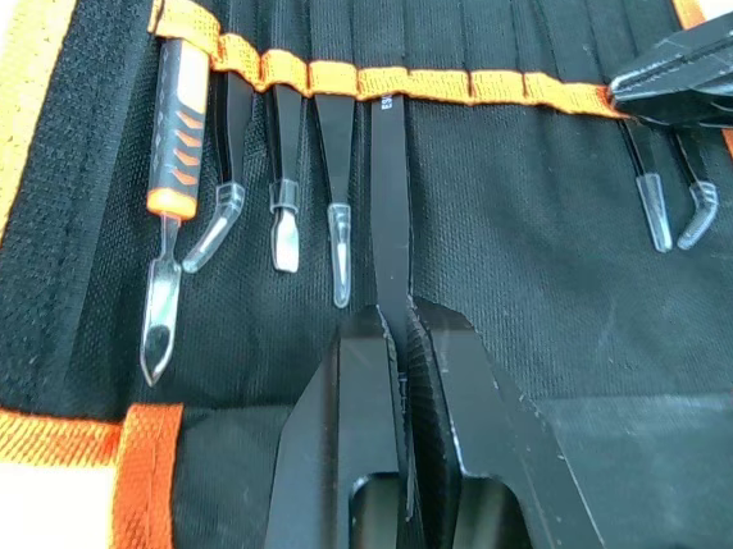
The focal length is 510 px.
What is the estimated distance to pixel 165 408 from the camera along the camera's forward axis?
0.309ft

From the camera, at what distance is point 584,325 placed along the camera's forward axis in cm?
12.9

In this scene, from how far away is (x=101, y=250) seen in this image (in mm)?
95

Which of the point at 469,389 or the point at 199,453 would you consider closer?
the point at 469,389

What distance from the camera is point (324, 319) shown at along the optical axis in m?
0.117

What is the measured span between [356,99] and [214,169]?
4.4cm

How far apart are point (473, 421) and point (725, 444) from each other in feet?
0.287

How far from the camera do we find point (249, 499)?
0.091 metres

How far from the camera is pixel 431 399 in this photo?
7.0cm

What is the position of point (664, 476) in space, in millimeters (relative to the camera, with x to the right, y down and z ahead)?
(63, 43, 109)

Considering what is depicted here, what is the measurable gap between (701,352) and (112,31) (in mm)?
166

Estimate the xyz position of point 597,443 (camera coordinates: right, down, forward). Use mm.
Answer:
(49, 36, 110)

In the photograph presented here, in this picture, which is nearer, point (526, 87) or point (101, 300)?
point (101, 300)

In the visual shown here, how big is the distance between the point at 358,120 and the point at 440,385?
0.088m

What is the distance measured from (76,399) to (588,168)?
0.467 ft

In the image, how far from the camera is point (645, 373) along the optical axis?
0.429 ft

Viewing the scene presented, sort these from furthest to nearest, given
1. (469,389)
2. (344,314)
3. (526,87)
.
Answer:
(526,87)
(344,314)
(469,389)

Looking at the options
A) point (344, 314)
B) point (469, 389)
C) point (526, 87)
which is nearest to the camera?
point (469, 389)

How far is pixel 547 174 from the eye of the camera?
0.145m

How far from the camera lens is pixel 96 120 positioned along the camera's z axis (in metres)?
0.103

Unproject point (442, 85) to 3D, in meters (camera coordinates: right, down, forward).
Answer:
(0.022, -0.054, 0.143)

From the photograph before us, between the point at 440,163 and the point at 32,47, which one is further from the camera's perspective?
the point at 440,163

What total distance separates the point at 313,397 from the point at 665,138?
14.7cm
